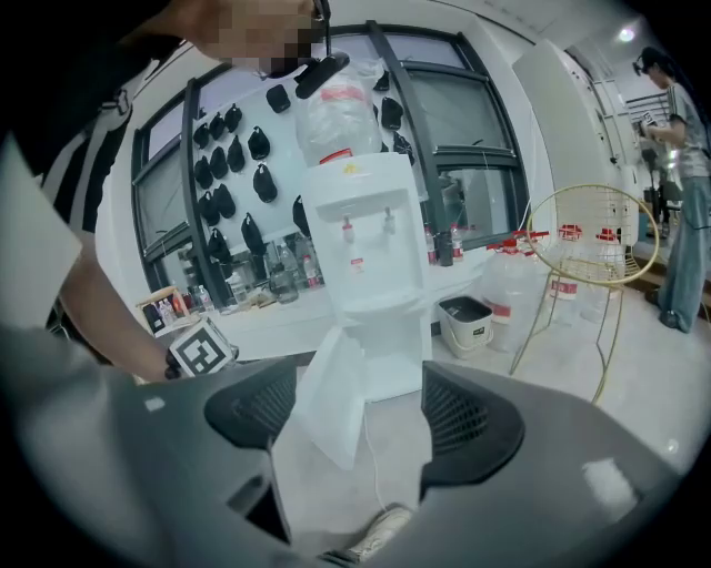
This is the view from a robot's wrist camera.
**Question:** Is the surface at (304, 247) nearer the camera than the surface at (342, 271), or is it the reverse?
**Answer:** The surface at (342, 271).

**Question:** So how far is the surface at (367, 356) from the surface at (239, 244), in m? A rough figure will do.
**Answer:** Around 1.17 metres.

**Question:** Quick one: depth of the surface at (239, 244), in m? A rough figure will do.
**Answer:** Around 1.09 metres.

**Question:** Kindly provide the distance between the surface at (304, 247) and the surface at (471, 363). [m] A rough figure will do.
**Answer:** Around 1.17 metres.

**Question:** checking depth order, the surface at (471, 363) or the surface at (268, 241) nearer the camera?
**Answer:** The surface at (471, 363).

**Question:** Relative to the surface at (367, 356), how far back does the surface at (248, 160) sit, in m? A rough figure will do.
**Answer:** Around 0.22 metres.

